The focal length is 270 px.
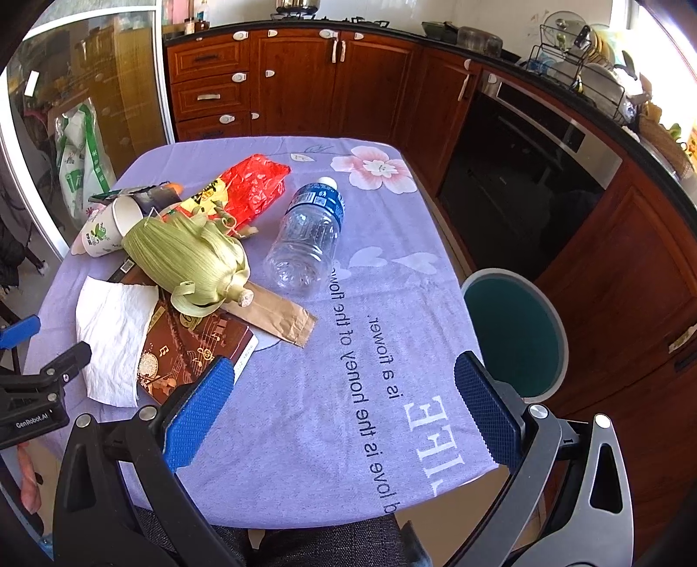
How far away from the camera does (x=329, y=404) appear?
20.5 centimetres

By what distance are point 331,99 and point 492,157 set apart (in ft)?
2.77

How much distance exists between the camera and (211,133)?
1.10 m

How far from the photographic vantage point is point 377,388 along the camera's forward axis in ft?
0.71

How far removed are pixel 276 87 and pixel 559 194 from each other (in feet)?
4.00

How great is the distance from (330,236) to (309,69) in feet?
3.86

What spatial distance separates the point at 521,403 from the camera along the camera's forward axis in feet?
0.22

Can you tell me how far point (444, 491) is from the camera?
0.16m

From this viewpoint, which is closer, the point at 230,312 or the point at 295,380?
the point at 295,380

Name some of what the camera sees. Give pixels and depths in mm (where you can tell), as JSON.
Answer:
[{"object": "oven", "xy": [523, 170], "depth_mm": 572}, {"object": "brown paper bag", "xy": [277, 316], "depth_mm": 245}, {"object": "teal trash bin", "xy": [516, 336], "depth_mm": 439}, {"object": "tissue", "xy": [113, 332]}]

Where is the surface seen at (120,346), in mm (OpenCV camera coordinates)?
(-207, 61, 175)

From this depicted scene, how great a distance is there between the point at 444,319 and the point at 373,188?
0.772 ft

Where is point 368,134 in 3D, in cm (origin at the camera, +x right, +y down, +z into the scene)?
(12.4, -78.8, 129.5)

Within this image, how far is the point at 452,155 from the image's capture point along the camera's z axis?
91.2cm

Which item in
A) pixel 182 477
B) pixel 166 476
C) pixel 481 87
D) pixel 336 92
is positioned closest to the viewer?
pixel 166 476

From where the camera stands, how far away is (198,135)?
1.09 meters

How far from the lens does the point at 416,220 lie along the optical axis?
14.38 inches

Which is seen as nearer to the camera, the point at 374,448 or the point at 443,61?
the point at 374,448
